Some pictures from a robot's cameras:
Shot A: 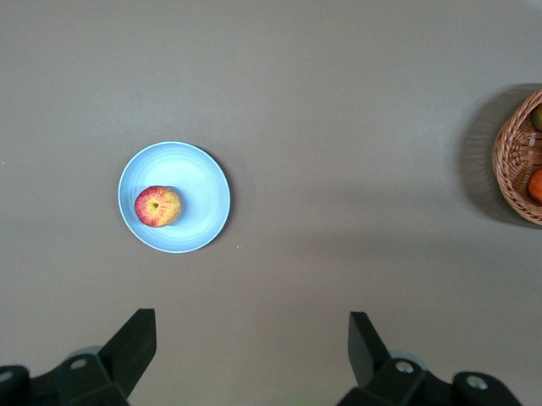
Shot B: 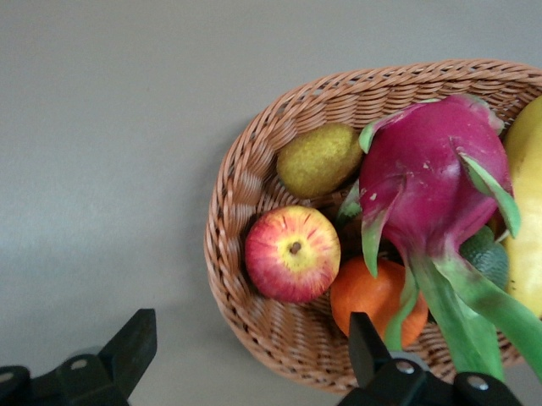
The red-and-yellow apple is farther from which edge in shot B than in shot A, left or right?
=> Left.
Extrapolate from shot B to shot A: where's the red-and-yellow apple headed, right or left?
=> Left.
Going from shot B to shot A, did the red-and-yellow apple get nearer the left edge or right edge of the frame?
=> Left edge.
